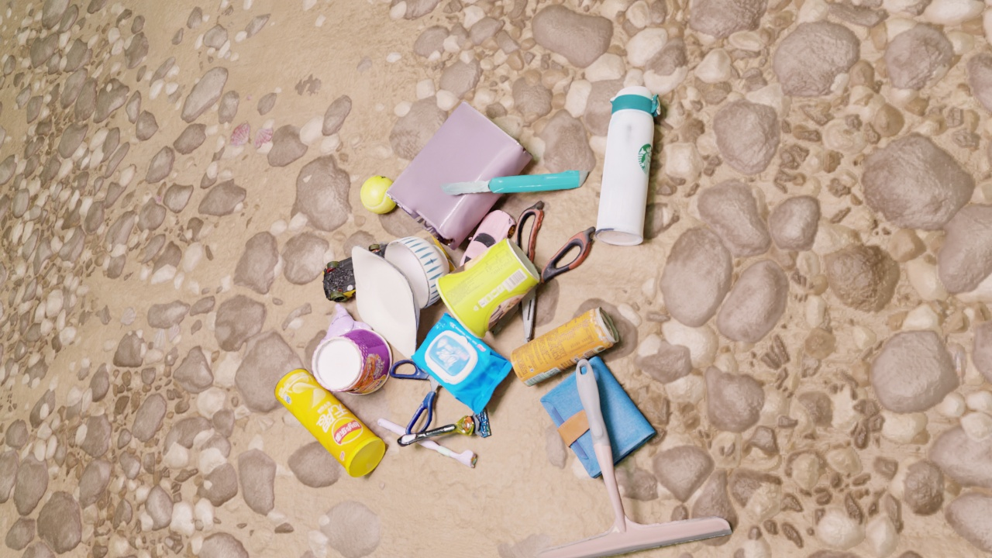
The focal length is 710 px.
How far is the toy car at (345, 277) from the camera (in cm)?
121.3
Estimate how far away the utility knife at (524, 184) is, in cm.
106.2
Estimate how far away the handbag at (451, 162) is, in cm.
112.4
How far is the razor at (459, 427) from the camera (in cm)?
105.0
